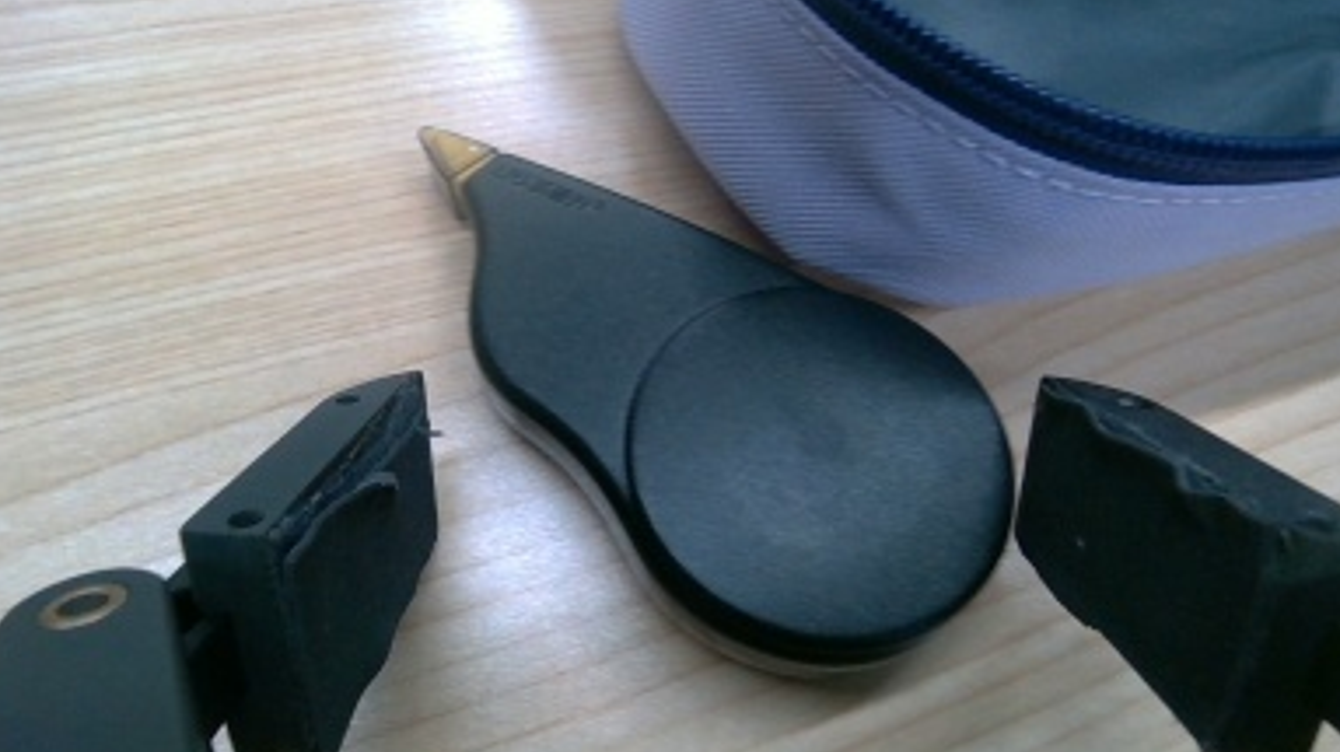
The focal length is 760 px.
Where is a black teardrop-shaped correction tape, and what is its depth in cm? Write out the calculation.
Position in the image: (771, 428)
Edges: (474, 339), (996, 561)
Size in the image = sqrt((996 - 474)^2 + (561 - 339)^2) = 567 px
Actual size: about 7.0 cm
Depth = focal length * actual size / size in the image = 760 * 7.0 / 567 = 9.4 cm
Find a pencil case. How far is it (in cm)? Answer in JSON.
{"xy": [981, 145], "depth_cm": 8.2}
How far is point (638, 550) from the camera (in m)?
0.09
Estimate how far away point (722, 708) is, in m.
0.10
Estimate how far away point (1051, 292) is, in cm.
10.2
